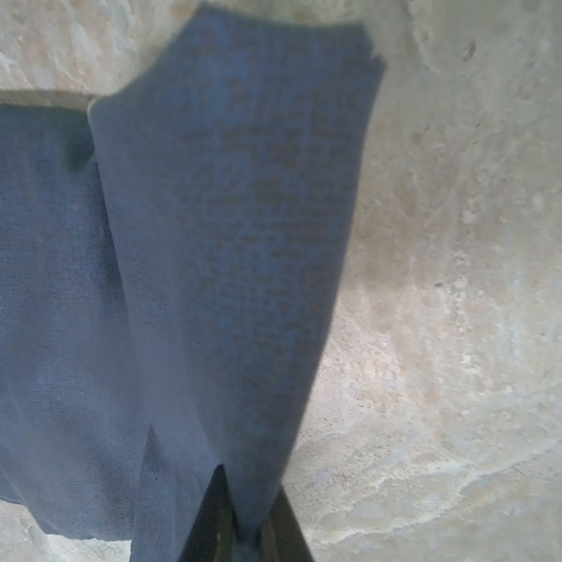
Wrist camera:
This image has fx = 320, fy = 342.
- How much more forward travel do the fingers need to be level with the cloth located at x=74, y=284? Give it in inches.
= 2.8
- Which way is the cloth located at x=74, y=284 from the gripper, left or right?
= left
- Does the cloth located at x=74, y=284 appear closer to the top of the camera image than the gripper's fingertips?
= yes
